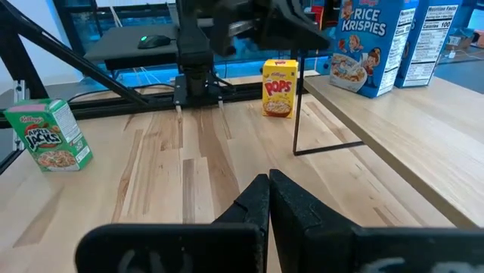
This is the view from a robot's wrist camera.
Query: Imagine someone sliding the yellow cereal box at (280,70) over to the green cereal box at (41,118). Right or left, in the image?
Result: left
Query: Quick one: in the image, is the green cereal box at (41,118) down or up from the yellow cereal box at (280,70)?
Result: down
